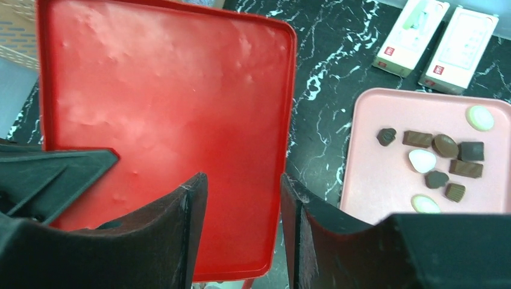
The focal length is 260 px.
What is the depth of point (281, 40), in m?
0.23
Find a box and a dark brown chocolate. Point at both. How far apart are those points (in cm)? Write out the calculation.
Box: at (448, 74), depth ~ 36.4 cm
Dark brown chocolate: at (465, 168), depth ~ 35.8 cm
Offset across the image ~ 13.4 cm
Depth offset = 36.4 - 35.8 = 0.6 cm
Distance = sqrt(offset across the image**2 + depth offset**2) = sqrt(13.4**2 + 0.6**2) = 13.4 cm
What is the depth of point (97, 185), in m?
0.22
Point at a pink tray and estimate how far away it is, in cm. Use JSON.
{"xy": [384, 183], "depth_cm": 39.1}
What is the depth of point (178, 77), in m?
0.22
